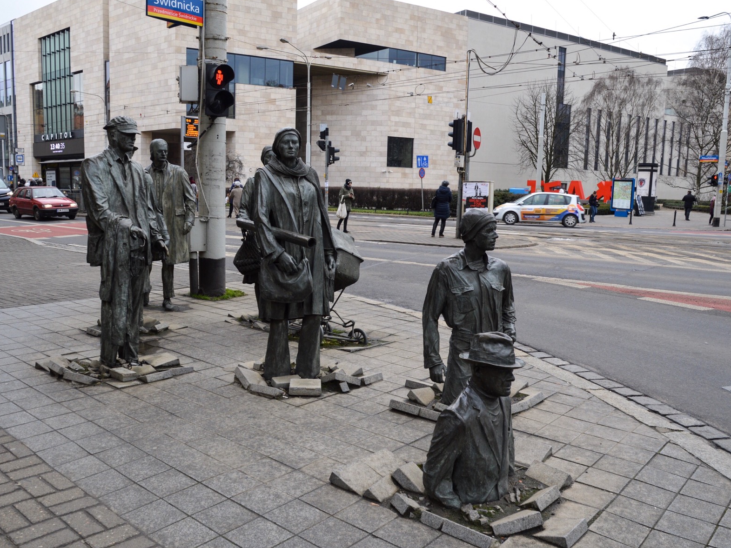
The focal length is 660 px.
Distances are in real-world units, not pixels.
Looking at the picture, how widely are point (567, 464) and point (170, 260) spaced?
6235mm

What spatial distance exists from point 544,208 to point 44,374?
28.8 m

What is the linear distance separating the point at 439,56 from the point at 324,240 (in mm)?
51164

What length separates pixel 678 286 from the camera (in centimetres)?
1235

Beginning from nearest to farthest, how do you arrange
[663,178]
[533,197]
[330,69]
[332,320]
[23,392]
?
[23,392], [332,320], [533,197], [330,69], [663,178]

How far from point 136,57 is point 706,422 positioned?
1900 inches

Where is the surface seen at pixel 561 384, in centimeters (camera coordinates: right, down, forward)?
(178, 100, 610)

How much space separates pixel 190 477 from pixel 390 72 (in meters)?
50.2

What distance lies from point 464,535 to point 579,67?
6261 centimetres

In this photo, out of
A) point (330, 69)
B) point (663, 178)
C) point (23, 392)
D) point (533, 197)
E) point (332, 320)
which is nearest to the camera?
point (23, 392)

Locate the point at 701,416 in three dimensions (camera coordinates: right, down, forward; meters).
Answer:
(2.69, 1.14, 5.41)

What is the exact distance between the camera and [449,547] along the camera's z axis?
3.12 meters

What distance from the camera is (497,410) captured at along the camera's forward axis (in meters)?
3.49

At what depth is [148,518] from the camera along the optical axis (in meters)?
3.29

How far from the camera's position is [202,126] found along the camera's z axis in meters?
9.22

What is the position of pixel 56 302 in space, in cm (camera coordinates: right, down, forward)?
(-442, 40, 935)

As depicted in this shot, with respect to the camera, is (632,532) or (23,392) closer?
(632,532)

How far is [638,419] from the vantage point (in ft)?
16.9

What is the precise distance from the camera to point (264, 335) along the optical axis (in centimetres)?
748

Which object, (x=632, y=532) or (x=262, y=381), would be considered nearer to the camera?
(x=632, y=532)

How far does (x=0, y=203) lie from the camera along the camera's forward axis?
3327cm

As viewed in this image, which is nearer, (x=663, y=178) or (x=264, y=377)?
(x=264, y=377)

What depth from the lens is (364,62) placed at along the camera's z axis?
4998 centimetres
